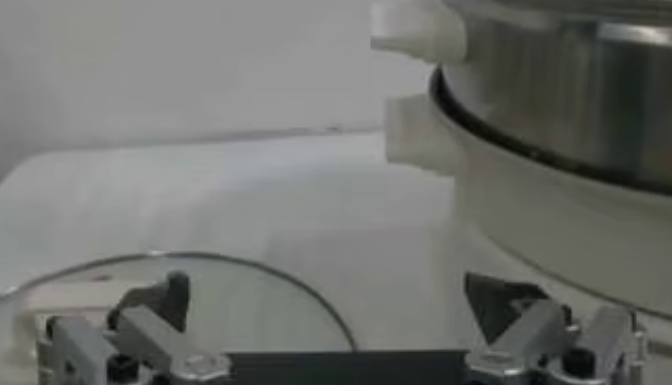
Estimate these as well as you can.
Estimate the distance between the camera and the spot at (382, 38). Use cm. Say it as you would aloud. Thirty-two centimetres
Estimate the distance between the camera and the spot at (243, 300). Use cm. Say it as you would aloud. Forty-six centimetres
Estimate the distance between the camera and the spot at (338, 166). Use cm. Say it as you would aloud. Sixty-six centimetres
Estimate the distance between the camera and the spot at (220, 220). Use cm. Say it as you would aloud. Fifty-seven centimetres
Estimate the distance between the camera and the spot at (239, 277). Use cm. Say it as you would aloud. Forty-nine centimetres
